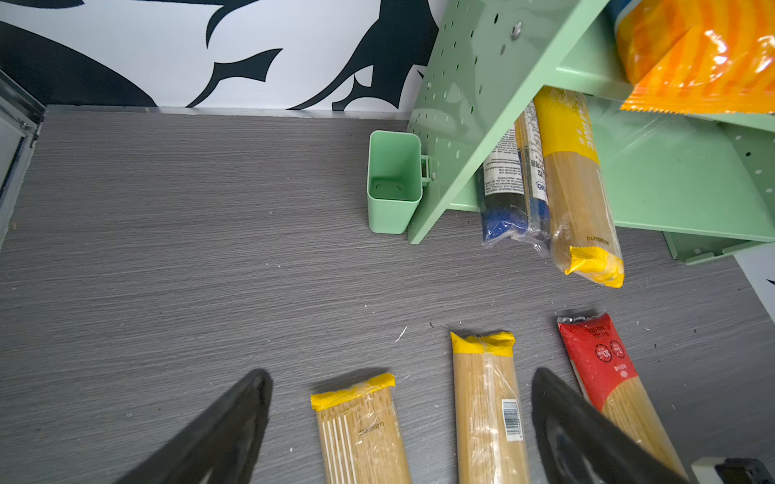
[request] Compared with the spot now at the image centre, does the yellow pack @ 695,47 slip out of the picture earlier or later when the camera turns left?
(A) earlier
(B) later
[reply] A
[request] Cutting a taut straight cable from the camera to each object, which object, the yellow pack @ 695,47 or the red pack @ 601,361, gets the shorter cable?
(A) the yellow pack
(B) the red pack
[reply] A
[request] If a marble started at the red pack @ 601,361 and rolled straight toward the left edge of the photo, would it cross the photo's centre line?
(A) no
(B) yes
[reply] B
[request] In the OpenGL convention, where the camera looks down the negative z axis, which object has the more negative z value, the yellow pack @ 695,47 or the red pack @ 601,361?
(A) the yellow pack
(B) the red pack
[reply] B
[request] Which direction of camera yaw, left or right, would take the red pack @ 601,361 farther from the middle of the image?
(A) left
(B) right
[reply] A
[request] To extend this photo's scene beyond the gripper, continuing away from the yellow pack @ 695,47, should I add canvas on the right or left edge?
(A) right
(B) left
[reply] B
